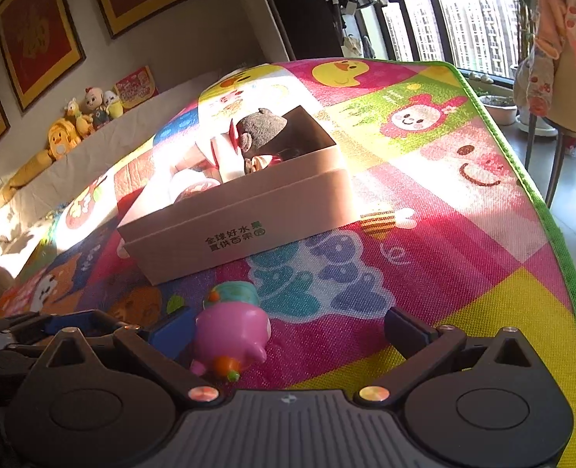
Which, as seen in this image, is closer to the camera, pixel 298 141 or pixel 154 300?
pixel 154 300

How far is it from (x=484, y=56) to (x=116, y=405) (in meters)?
2.891

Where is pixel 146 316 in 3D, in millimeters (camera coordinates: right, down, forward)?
(-123, 71, 223)

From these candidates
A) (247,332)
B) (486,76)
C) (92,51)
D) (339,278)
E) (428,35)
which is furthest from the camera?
(428,35)

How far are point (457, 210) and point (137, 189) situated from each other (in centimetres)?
48.3

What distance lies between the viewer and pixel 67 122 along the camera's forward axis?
1.385 meters

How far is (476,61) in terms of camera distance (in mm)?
1858

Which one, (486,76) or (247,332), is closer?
(247,332)

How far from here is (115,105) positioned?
141.2 cm

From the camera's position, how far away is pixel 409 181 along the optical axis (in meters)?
0.257

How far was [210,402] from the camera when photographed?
51 millimetres

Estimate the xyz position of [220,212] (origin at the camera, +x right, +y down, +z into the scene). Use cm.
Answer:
(-5.2, -1.7, 21.7)

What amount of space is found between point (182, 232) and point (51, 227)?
558 mm

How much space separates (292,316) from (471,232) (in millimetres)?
141

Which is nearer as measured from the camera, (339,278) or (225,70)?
(339,278)

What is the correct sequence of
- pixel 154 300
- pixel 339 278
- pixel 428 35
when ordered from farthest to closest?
pixel 428 35
pixel 154 300
pixel 339 278

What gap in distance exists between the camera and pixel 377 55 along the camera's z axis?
319.6 centimetres

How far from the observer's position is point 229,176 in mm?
281

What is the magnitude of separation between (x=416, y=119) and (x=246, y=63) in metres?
1.308

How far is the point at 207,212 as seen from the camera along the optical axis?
21.6 centimetres

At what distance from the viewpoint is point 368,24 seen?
303.0cm

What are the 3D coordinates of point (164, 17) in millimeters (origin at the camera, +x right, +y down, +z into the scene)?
(-712, -1262, 1216)

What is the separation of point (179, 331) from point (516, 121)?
7.102 ft
